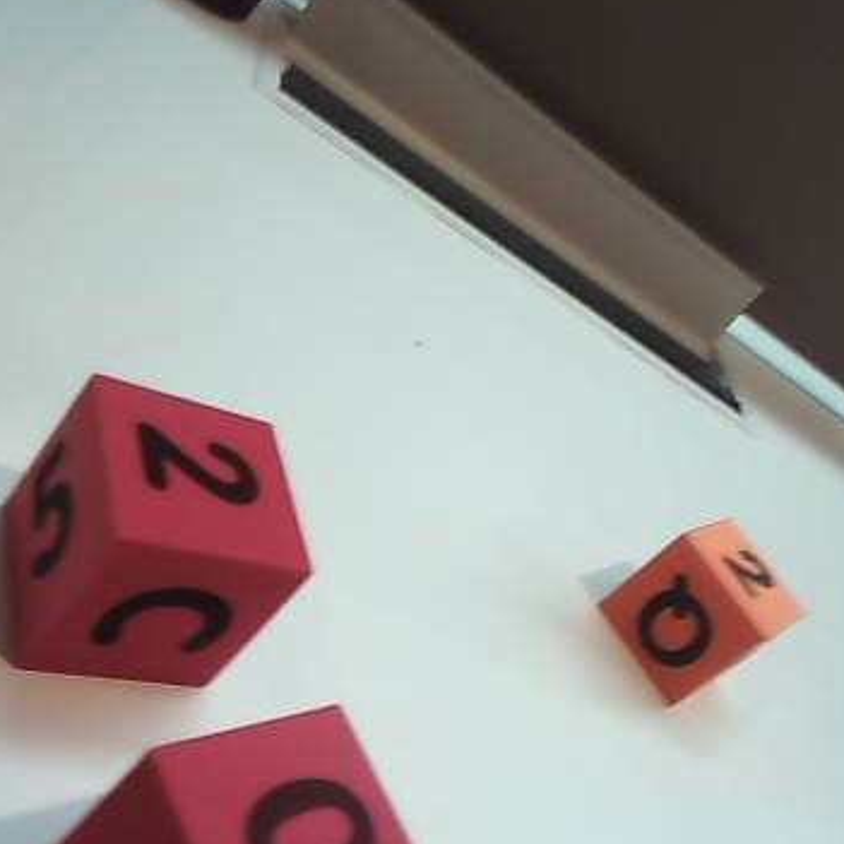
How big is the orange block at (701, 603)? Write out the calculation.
Physical size ≈ 6.6 cm
Opposite edges: (634, 652), (763, 560)
Size in pixels = √((763 − 634)² + (652 − 560)²) = 158 px
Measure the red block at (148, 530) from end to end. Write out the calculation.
Physical size ≈ 7.7 cm
Opposite edges: (4, 516), (304, 546)
Size in pixels = √((304 − 4)² + (546 − 516)²) = 301 px
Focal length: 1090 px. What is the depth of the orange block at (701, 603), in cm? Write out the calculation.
Depth = focal length × physical size ÷ size in pixels = 1090 × 6.6 ÷ 158 = 45.5 cm
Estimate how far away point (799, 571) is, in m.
0.627
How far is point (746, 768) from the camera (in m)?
0.441
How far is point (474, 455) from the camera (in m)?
0.464
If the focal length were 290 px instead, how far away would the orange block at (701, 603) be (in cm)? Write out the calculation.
Depth = focal length × physical size ÷ size in pixels = 290 × 6.6 ÷ 158 = 12.1 cm
